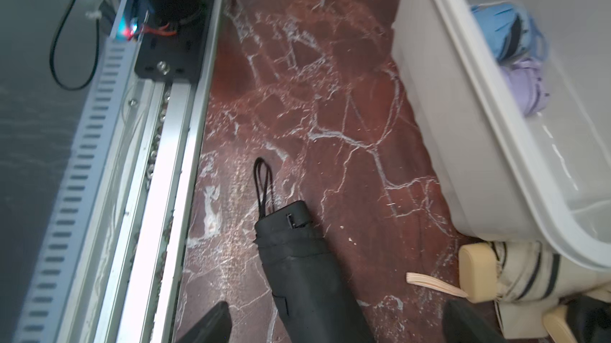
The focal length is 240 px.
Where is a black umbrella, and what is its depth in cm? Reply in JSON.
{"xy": [320, 310], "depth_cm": 20.4}
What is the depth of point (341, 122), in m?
0.301
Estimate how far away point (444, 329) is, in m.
0.101
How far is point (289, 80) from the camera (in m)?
0.313
